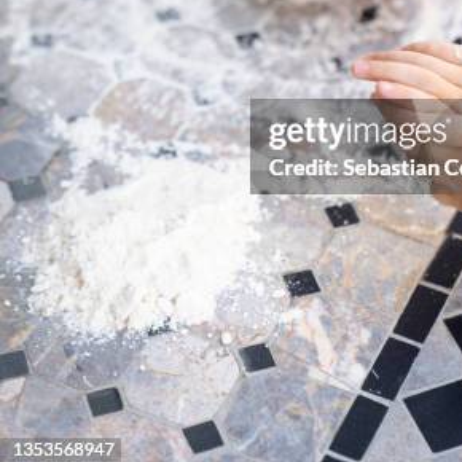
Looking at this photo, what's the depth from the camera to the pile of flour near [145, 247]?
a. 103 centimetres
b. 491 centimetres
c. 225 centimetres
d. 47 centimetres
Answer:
a.
